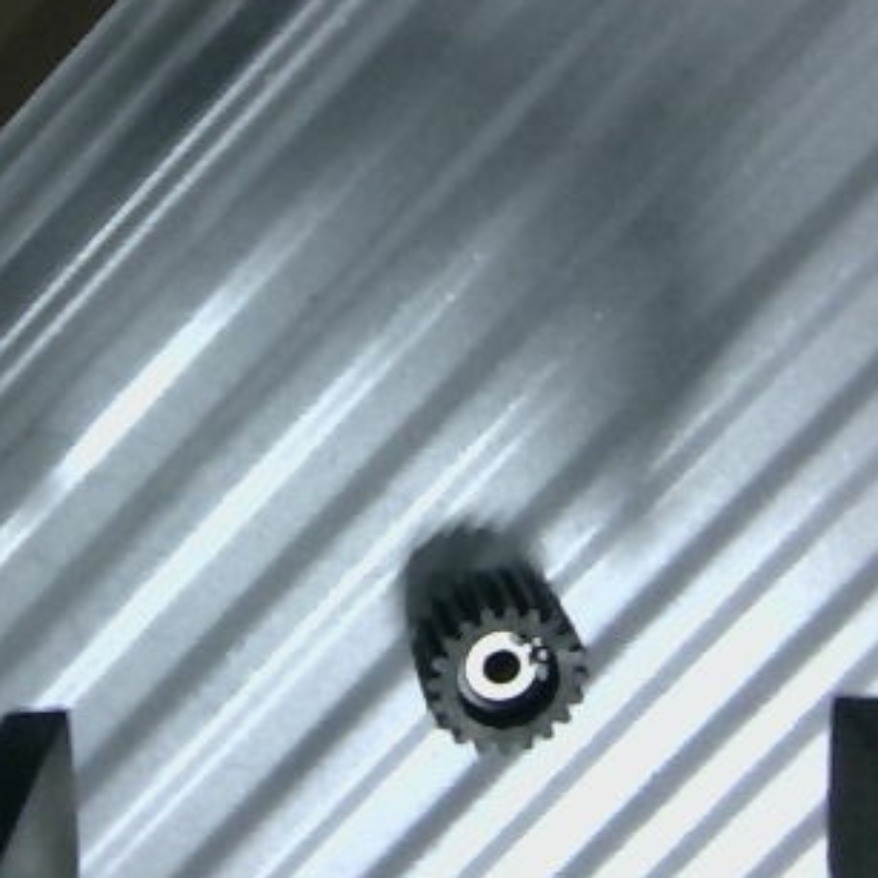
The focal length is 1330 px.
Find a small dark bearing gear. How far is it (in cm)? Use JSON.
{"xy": [501, 664], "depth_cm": 17.3}
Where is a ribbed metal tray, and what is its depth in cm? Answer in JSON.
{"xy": [673, 141], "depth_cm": 17.3}
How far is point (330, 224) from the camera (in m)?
0.173
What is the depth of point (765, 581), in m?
0.181
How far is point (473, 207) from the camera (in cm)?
17.3
